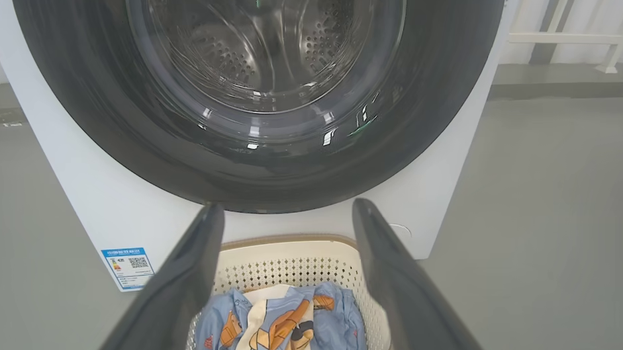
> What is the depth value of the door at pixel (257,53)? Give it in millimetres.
402 mm.
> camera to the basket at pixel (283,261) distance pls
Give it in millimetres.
The depth is 547 mm.
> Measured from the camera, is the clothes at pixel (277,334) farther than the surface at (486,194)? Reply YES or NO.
NO
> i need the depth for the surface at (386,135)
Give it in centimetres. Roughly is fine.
The surface at (386,135) sits about 41 cm away.
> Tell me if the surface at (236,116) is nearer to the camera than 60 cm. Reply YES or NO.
YES
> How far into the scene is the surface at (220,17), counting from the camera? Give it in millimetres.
367 mm or so.
